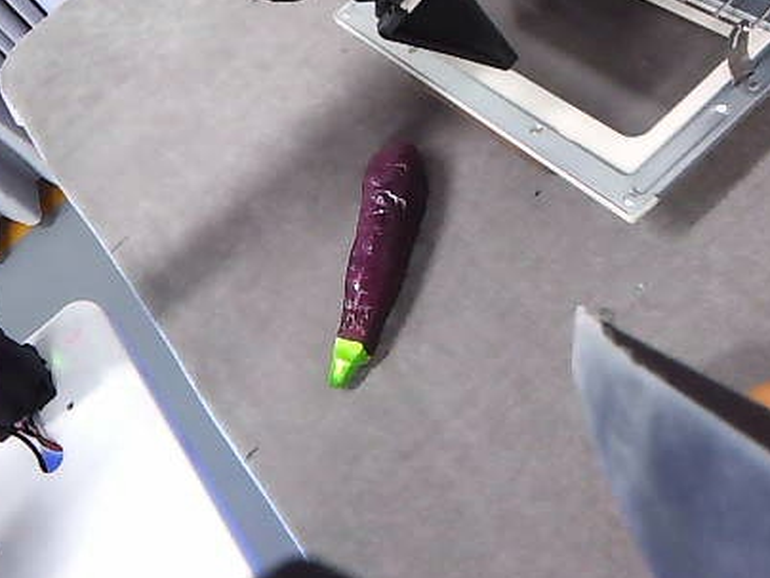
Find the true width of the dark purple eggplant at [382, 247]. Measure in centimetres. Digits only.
4.0
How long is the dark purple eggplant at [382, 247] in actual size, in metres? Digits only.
0.161
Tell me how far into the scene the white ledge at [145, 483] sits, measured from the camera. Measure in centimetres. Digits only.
56.5
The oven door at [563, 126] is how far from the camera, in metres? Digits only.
0.523
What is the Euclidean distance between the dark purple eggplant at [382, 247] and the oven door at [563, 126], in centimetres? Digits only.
13.4
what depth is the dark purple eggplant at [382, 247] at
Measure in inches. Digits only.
21.6
